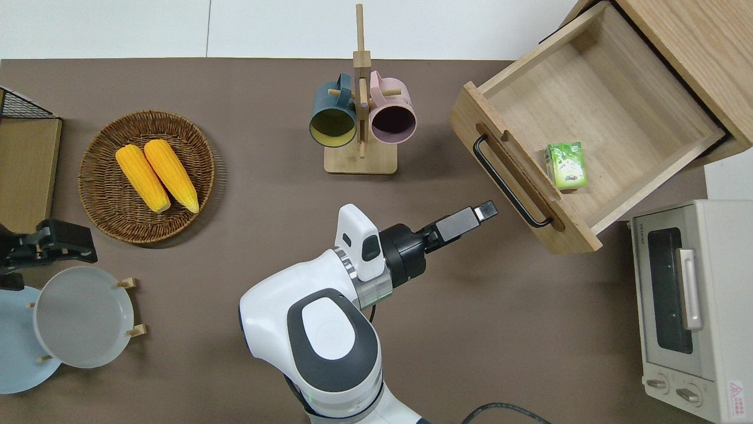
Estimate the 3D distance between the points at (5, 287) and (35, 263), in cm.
8.6
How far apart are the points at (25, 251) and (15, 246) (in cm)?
1.2
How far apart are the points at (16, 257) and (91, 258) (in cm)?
8.6
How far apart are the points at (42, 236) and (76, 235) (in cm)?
3.4
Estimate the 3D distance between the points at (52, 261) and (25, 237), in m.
0.041
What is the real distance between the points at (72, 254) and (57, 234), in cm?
4.8
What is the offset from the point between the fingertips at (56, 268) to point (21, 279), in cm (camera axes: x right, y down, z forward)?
-4.0, 1.3, -0.5
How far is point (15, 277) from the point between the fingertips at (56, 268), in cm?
4.3
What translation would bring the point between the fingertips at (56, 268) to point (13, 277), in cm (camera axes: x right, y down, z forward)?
-4.0, 0.8, -1.8
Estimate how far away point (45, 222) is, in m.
0.430
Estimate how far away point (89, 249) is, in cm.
47.6
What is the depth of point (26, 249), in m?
0.426
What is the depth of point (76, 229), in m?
0.464
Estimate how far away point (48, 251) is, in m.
0.459
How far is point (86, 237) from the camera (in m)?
0.477
